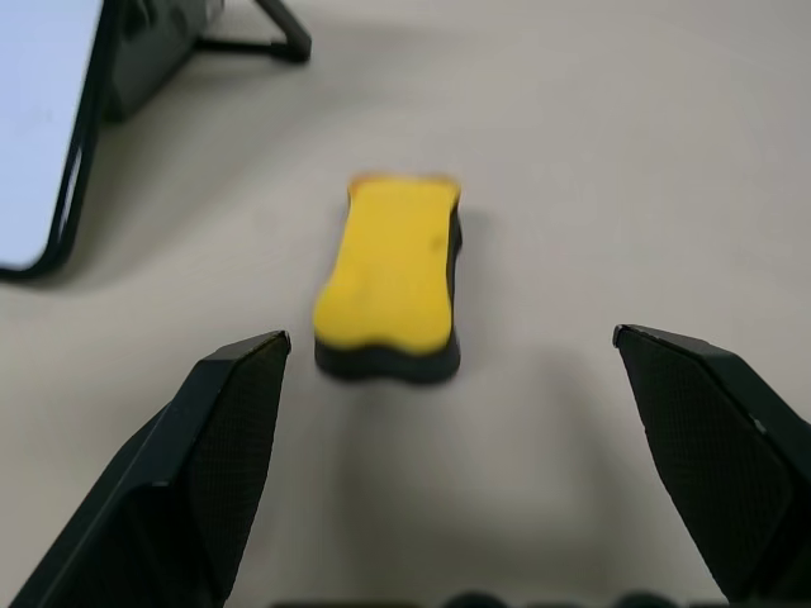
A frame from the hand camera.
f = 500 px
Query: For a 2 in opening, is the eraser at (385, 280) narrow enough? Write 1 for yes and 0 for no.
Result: 1
